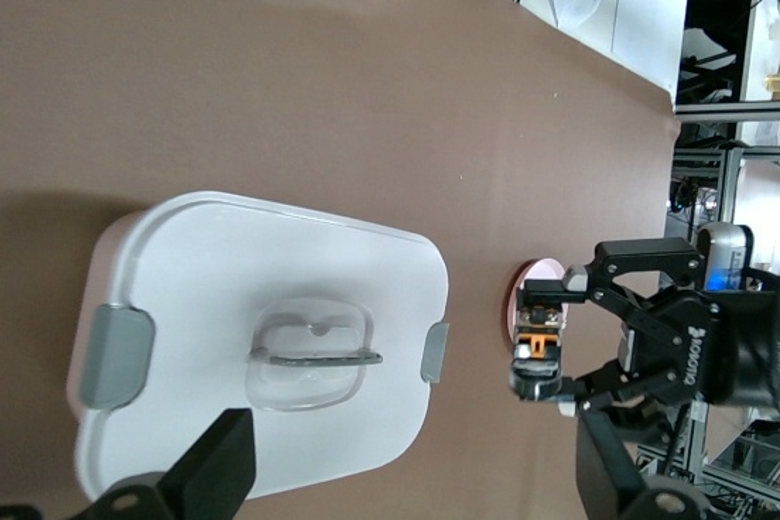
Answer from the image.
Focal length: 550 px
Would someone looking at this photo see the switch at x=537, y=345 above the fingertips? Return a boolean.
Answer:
true
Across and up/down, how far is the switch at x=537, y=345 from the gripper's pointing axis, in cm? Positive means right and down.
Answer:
[6.6, 2.6]
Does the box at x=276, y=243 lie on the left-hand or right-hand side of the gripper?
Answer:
left
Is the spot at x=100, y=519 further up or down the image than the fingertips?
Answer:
down
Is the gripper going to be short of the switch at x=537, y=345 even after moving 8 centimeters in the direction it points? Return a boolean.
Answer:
true
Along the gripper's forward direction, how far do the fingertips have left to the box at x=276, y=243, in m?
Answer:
0.270
